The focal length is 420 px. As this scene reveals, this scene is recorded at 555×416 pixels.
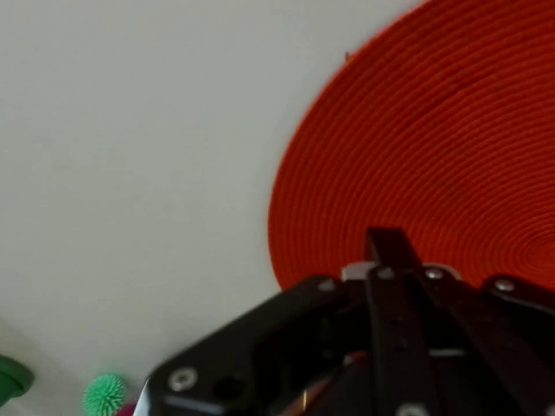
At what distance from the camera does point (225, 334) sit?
0.100m

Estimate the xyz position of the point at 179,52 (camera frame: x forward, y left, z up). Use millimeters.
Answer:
(205, 46, 74)

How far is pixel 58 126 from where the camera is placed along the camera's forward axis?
243mm

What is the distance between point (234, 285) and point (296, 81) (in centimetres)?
16.7

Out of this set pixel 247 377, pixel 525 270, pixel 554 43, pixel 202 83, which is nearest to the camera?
pixel 247 377

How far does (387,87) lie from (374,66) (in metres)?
0.012

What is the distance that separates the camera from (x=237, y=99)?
21.7 centimetres

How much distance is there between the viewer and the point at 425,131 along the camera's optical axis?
8.31 inches

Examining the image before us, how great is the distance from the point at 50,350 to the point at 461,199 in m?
0.385

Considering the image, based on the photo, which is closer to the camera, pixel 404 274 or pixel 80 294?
pixel 404 274

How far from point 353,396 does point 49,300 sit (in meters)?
0.340

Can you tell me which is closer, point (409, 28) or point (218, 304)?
point (409, 28)

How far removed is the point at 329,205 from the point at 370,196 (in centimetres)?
2.4

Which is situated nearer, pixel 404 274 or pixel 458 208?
pixel 404 274

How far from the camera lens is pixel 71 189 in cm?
27.3

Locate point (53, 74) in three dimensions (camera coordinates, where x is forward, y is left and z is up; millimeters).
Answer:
(222, 111, 67)

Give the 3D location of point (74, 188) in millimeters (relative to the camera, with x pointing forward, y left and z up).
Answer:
(272, 124, 12)

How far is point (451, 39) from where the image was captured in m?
0.181

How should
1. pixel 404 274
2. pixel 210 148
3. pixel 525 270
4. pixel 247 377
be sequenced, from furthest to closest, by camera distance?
pixel 525 270, pixel 210 148, pixel 404 274, pixel 247 377

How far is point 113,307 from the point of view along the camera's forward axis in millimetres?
353

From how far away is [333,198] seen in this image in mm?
246

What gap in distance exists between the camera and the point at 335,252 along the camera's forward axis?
0.275 metres
